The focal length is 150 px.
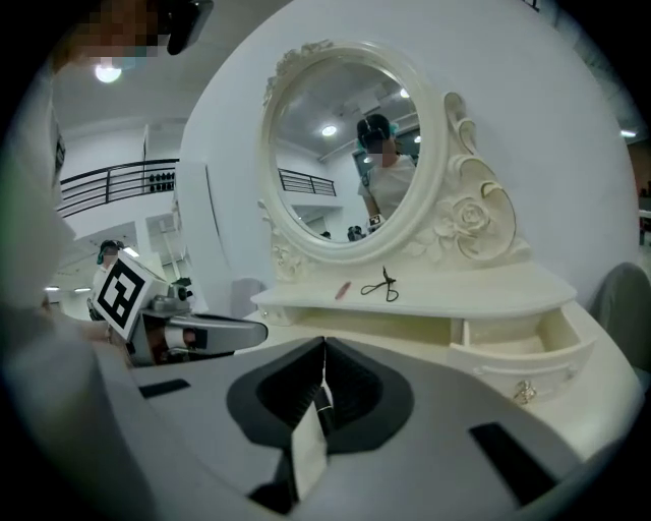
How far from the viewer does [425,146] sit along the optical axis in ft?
0.66

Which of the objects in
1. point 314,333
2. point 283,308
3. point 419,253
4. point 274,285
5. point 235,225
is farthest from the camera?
point 235,225

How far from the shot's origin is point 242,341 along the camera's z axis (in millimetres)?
138

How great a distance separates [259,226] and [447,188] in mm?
663

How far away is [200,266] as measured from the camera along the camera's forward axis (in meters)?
0.89

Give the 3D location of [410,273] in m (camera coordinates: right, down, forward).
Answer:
(0.172, 0.025, 0.295)

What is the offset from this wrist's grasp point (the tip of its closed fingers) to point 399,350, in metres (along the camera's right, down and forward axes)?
(0.129, 0.099, 0.120)

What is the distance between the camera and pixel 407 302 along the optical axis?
206mm

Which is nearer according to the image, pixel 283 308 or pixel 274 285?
pixel 283 308

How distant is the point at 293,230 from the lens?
1.456 ft

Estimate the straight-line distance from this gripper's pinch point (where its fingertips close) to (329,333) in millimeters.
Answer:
261

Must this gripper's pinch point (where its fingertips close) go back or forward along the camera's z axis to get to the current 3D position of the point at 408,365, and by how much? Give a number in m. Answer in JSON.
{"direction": "back", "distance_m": 0.043}

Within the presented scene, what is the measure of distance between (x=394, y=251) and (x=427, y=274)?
0.08m

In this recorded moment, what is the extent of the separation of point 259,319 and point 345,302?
0.40 m

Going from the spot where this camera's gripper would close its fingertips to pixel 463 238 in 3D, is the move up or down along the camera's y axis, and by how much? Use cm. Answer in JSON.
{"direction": "up", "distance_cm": 9.3}

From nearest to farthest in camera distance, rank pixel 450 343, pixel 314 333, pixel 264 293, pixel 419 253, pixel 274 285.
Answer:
1. pixel 450 343
2. pixel 419 253
3. pixel 314 333
4. pixel 264 293
5. pixel 274 285

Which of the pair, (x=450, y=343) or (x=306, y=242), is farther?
(x=306, y=242)

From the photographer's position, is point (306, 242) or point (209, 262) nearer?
point (306, 242)

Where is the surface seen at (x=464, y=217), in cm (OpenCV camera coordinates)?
(22.5, -7.2, 19.7)

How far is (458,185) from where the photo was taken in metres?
0.20

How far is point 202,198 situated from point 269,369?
136.8cm

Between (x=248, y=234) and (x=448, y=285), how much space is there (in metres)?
0.81

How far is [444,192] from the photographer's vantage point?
0.711ft

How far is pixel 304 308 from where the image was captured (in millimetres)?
447

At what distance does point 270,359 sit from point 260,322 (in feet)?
1.60

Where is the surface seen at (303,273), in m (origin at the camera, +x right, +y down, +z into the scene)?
(-0.076, 0.038, 0.480)

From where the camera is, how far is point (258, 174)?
46.7cm
